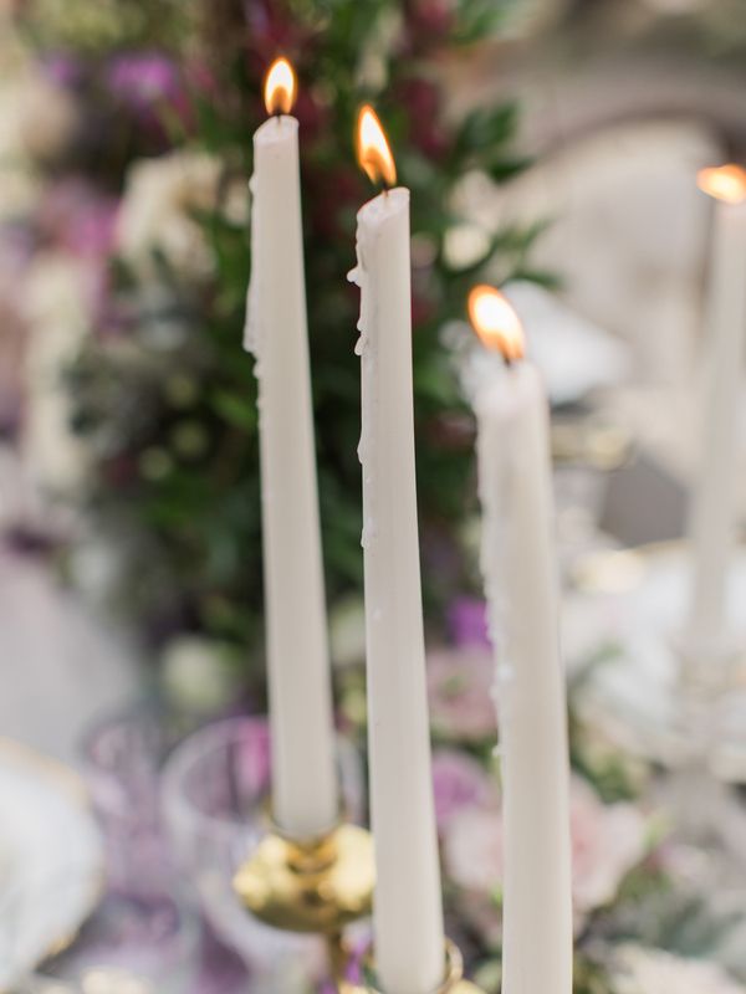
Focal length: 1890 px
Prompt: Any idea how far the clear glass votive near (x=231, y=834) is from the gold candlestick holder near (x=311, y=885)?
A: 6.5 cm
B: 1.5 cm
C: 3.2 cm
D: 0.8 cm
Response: A

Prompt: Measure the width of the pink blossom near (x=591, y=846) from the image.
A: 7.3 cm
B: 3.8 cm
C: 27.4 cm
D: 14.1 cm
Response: A

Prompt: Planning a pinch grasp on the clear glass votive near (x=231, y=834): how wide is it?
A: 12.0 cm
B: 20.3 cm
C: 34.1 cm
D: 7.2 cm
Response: D

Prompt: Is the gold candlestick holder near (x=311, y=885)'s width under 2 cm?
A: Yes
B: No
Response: B

